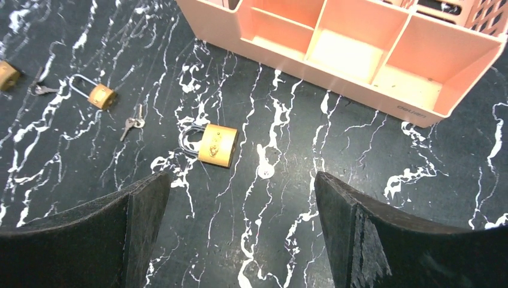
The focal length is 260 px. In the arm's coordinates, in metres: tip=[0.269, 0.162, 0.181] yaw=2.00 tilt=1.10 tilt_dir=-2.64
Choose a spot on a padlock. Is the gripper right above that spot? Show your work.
Padlock: pixel (219, 139)
Where the gripper would land: (266, 192)
Gap right in the picture: about -0.053 m
Gap up in the picture: about 0.062 m
Picture right, in the arm's axes = (cos(yaw), sin(yaw)) = (cos(2.00), sin(2.00)) = (-0.416, 0.909)
Picture up, in the arm's axes = (-sin(yaw), cos(yaw)) = (-0.909, -0.416)
Move = gap right * picture right + gap up * picture up = -0.053 * (-0.416, 0.909) + 0.062 * (-0.909, -0.416) = (-0.034, -0.074) m
New position = tip + move = (0.269, 0.162) + (-0.034, -0.074) = (0.235, 0.088) m
Length of the move = sqrt((-0.034)^2 + (-0.074)^2) = 0.081 m
Lined up (within 0.02 m)? 0.081 >= 0.02, so no
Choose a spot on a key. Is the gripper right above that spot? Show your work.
Key: pixel (129, 122)
Where the gripper would land: (266, 192)
Gap right in the picture: about -0.183 m
Gap up in the picture: about 0.095 m
Picture right, in the arm's axes = (cos(yaw), sin(yaw)) = (cos(2.00), sin(2.00)) = (-0.416, 0.909)
Picture up, in the arm's axes = (-sin(yaw), cos(yaw)) = (-0.909, -0.416)
Move = gap right * picture right + gap up * picture up = -0.183 * (-0.416, 0.909) + 0.095 * (-0.909, -0.416) = (-0.010, -0.206) m
New position = tip + move = (0.269, 0.162) + (-0.010, -0.206) = (0.259, -0.044) m
Length of the move = sqrt((-0.010)^2 + (-0.206)^2) = 0.206 m
Lined up (within 0.02 m)? 0.206 >= 0.02, so no
